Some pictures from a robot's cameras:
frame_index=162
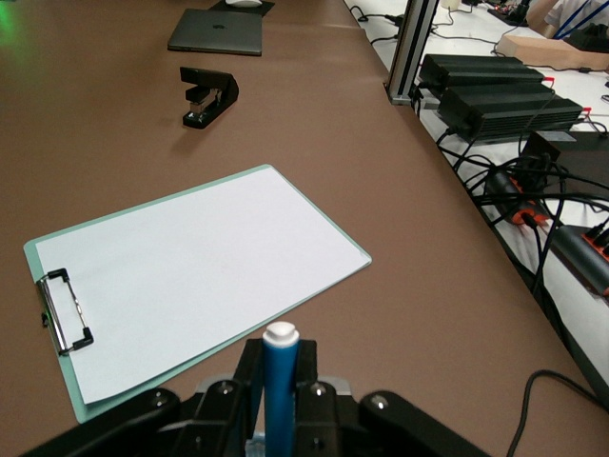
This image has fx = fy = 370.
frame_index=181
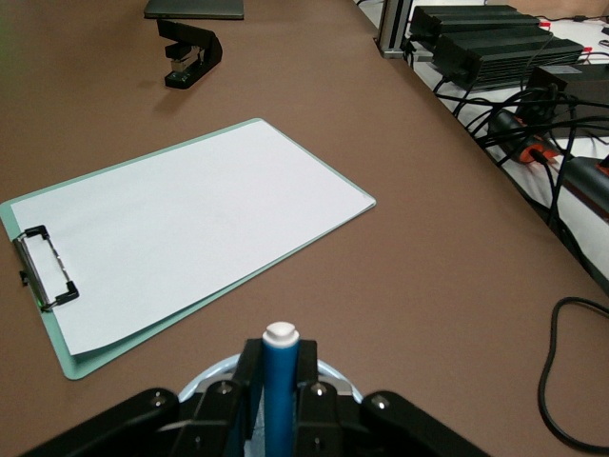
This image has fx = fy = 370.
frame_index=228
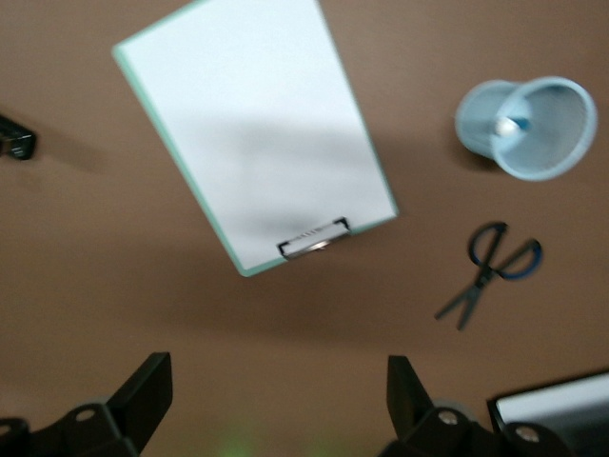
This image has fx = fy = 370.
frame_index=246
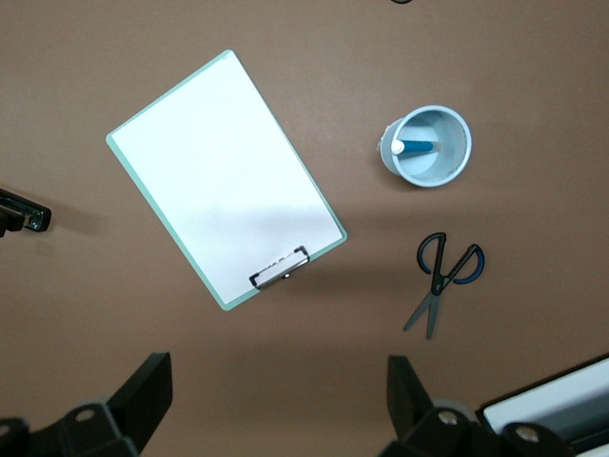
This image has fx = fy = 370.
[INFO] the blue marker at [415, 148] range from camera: 46 cm
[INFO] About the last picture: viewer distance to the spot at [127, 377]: 60 cm
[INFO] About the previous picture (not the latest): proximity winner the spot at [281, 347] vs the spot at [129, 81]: the spot at [129, 81]
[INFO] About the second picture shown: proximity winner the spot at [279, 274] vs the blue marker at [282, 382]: the blue marker at [282, 382]
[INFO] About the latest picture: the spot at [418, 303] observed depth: 55 cm
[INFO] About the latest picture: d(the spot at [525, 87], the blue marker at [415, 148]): 18 cm
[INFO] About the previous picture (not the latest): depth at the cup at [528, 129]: 41 cm
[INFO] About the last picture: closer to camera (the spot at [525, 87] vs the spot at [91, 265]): the spot at [525, 87]
